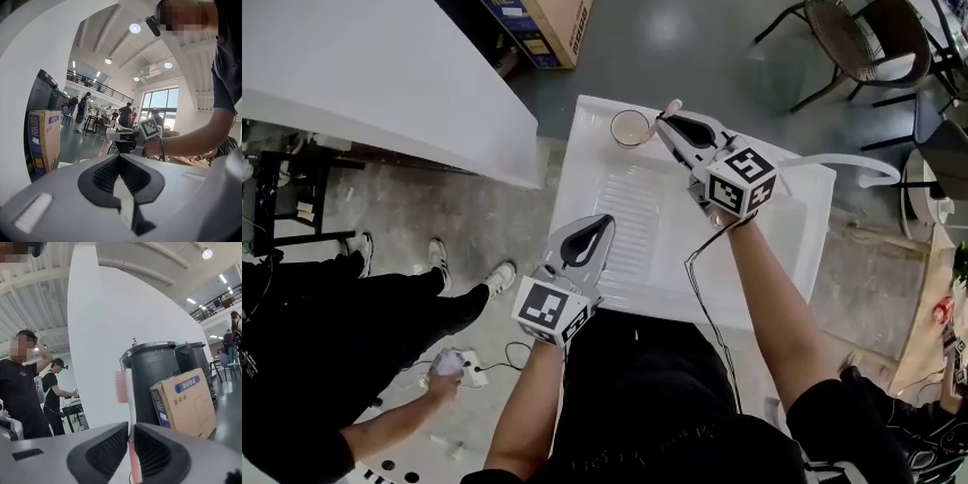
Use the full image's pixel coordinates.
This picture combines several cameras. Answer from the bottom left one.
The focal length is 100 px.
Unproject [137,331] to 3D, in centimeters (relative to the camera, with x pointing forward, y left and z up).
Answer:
(149.3, -25.6, 50.0)

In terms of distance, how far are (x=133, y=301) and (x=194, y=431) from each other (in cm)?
206.2

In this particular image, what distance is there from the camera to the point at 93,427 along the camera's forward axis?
0.417 metres

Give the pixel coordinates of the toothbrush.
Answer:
(129,402)

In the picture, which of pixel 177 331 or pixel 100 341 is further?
pixel 177 331

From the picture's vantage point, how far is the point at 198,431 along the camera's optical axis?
21.94 inches

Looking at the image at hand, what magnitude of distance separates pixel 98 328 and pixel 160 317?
5.939 feet

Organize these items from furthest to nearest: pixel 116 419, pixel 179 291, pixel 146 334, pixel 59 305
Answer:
1. pixel 179 291
2. pixel 59 305
3. pixel 146 334
4. pixel 116 419

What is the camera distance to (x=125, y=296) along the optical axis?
163.8cm

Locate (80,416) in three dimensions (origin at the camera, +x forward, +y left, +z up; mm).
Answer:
(2241, 1068, -1356)

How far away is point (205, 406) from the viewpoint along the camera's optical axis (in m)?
0.666

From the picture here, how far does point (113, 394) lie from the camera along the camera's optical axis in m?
0.490

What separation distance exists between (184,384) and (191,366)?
63.0 cm

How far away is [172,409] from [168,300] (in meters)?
2.849

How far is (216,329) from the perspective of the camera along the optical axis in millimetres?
3841

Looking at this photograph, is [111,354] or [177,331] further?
[177,331]

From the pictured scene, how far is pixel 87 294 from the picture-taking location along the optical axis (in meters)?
0.572

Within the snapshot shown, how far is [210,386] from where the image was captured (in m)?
1.112
